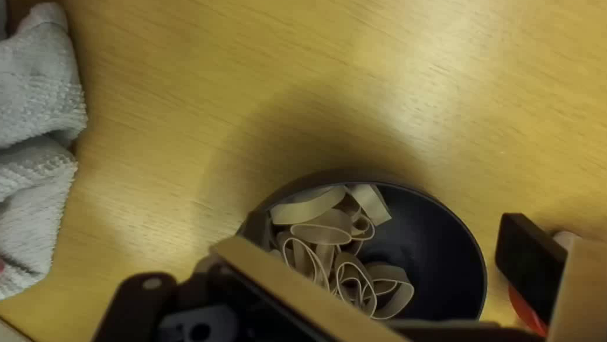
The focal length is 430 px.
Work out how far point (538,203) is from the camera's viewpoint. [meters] 0.318
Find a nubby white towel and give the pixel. (16,106)
